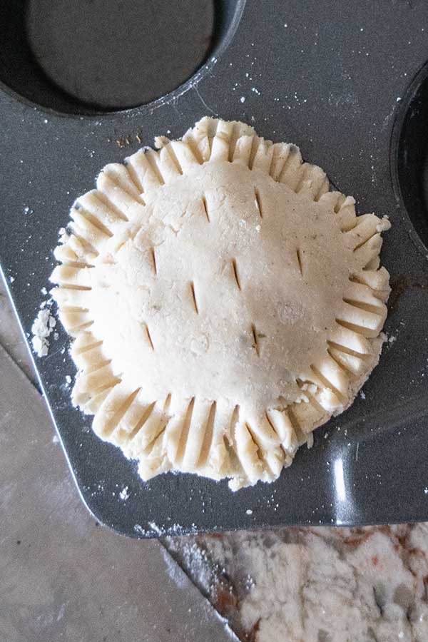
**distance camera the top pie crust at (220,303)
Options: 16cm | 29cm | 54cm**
29cm

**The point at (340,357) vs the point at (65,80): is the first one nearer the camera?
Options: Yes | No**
Yes

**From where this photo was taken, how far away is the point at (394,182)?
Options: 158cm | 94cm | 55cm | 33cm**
33cm

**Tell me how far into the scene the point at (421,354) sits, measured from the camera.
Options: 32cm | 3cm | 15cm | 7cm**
32cm

